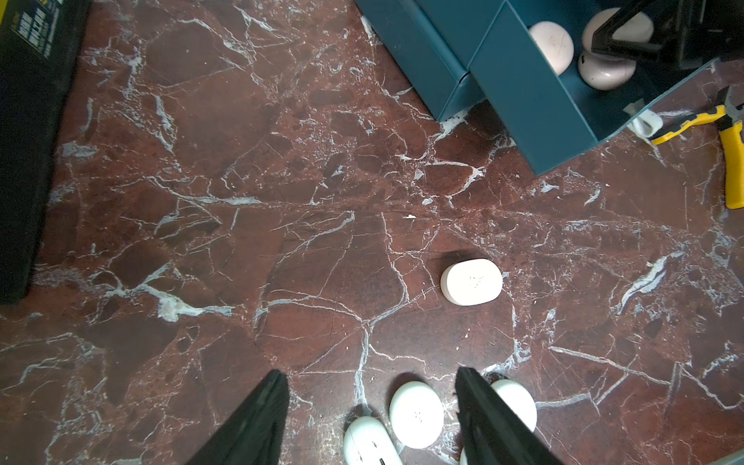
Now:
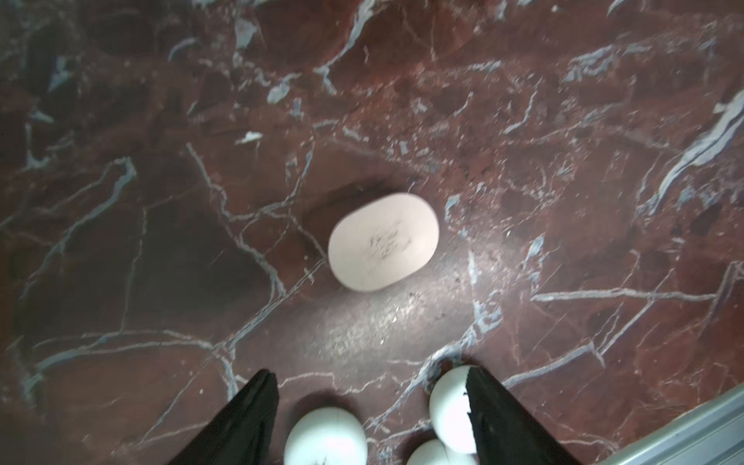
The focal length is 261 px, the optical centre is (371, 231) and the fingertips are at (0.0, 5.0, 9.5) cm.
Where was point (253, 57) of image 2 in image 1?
[419, 184]
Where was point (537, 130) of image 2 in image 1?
[551, 250]
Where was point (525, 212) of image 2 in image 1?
[545, 292]
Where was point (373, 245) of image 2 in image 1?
[470, 280]
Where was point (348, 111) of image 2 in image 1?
[458, 217]
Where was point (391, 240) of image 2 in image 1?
[479, 280]
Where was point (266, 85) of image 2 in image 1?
[423, 196]
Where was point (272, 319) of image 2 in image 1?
[398, 313]
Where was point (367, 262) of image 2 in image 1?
[466, 288]
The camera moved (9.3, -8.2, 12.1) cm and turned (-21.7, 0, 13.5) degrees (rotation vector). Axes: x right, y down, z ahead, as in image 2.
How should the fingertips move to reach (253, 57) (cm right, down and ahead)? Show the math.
Match in image 1: (419, 184)
Lens distortion: small
Without the rotation = (419, 184) rotated by (21.7, 0, -13.5) degrees = (400, 57)
Parallax in x = 400 - 253 = 147 px
Pixels from centre = 400 - 371 = 29 px
Depth = (focal length × move right - pixels from centre × move ahead) / parallax = (261 × 9.3 - 29 × 12.1) / 147 = (2427.3 - 350.9) / 147 = 2076.4 / 147 = 14.1 cm
Right of the camera ≈ -6.4 cm
Down from the camera ≈ -8.8 cm
Offset = (right, down, depth) - fingertips = (-6.4, -8.8, 14.1) - (0.0, 5.0, 9.5) = (-6.4, -13.8, 4.6) cm
Between the fingers? no
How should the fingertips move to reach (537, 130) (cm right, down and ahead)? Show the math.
Match in image 1: (551, 250)
Lens distortion: small, but non-square pixels can throw off triangulation
Depth by eye ≈ 16.1 cm
Right of the camera ≈ 10.3 cm
Down from the camera ≈ -5.9 cm
Offset = (right, down, depth) - fingertips = (10.3, -5.9, 16.1) - (0.0, 5.0, 9.5) = (10.3, -10.9, 6.6) cm
Between the fingers? no
